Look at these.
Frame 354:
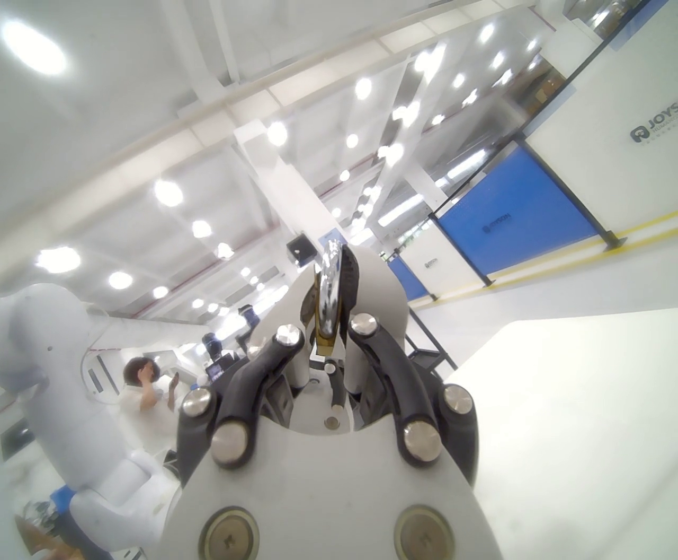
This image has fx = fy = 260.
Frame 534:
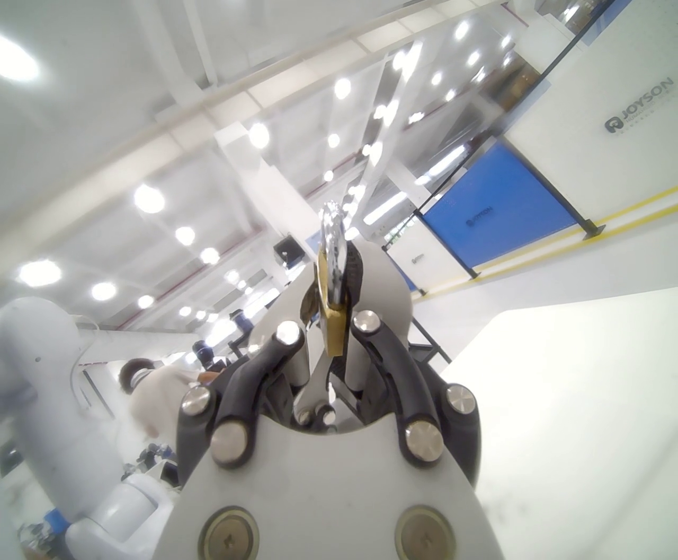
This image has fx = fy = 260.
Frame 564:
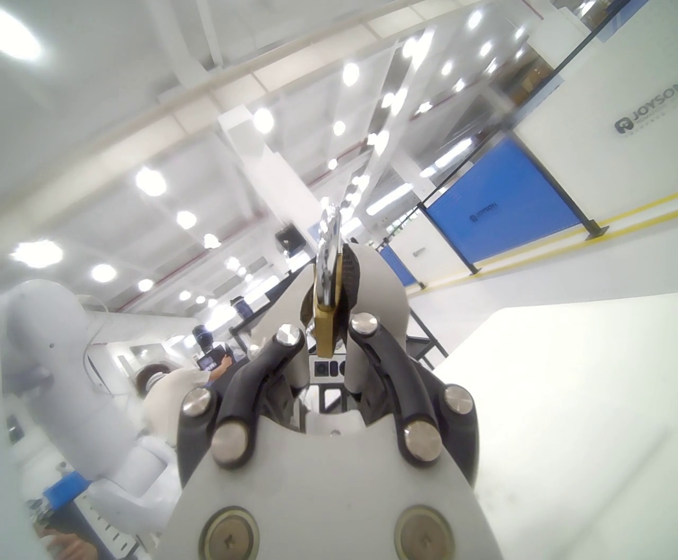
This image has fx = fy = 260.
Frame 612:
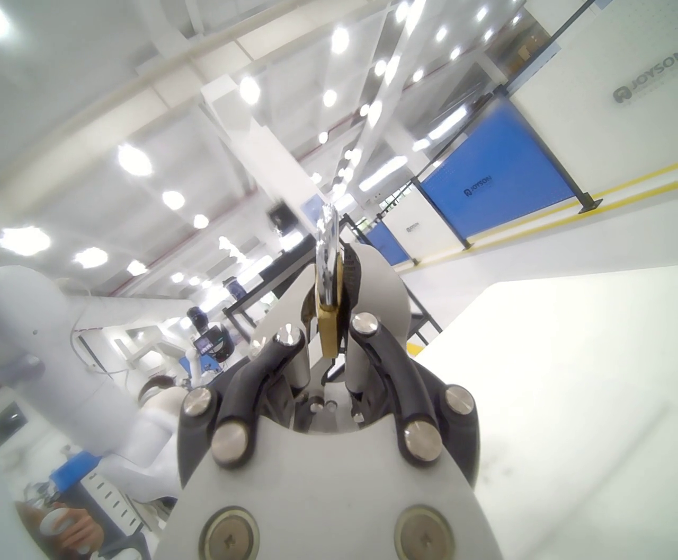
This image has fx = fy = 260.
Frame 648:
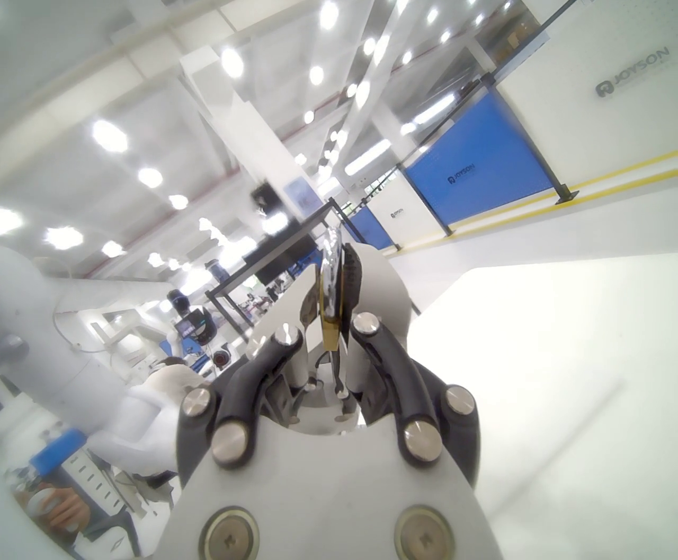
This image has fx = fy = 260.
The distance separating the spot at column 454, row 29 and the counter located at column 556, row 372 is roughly 588cm.
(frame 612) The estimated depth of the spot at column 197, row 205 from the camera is 397cm.
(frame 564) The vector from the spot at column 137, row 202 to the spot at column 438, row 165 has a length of 526cm.
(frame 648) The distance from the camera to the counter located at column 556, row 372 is 30cm.
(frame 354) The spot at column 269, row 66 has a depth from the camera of 262cm.
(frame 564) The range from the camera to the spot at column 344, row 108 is 362cm.
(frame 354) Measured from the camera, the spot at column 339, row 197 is 515cm away.
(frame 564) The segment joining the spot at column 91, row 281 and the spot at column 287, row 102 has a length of 362cm.
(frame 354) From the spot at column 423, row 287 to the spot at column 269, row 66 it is 360cm.
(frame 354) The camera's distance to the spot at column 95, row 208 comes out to 210cm.
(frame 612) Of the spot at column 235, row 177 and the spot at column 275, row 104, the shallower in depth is the spot at column 275, row 104.
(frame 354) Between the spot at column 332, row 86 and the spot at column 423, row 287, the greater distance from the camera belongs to the spot at column 423, row 287.
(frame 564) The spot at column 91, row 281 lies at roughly 340cm from the camera.
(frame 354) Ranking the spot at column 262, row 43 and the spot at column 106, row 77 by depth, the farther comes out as the spot at column 262, row 43.
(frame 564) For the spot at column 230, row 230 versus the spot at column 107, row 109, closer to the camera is the spot at column 107, row 109.
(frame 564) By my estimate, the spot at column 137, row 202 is 289cm from the camera.
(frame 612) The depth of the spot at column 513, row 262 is 207cm.
